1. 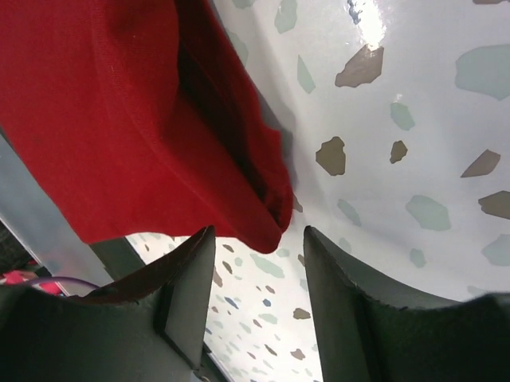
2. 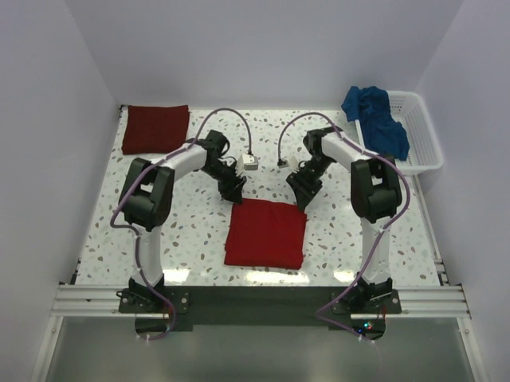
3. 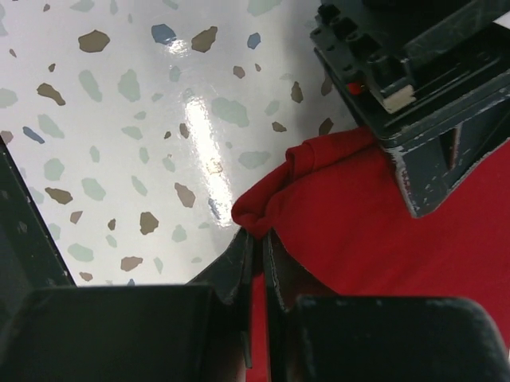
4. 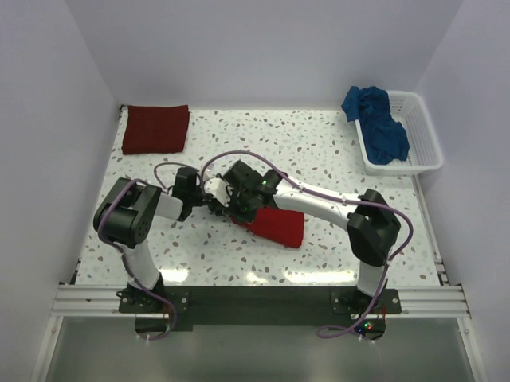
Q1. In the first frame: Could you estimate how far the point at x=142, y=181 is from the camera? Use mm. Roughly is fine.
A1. 205

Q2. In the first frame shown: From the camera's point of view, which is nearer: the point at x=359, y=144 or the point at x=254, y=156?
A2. point at x=359, y=144

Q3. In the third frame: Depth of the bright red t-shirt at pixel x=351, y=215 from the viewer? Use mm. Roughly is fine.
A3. 192

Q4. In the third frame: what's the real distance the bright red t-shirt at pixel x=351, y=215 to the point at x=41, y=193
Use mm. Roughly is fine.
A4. 225

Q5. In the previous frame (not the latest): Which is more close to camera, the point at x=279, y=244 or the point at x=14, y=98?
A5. point at x=279, y=244

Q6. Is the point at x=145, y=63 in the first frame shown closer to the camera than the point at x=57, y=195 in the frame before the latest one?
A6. Yes.

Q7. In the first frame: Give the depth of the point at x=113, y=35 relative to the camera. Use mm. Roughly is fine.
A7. 102

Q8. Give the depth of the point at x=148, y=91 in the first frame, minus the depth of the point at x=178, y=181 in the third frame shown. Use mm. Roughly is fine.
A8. -117

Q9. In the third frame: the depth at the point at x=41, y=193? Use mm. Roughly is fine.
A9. 235

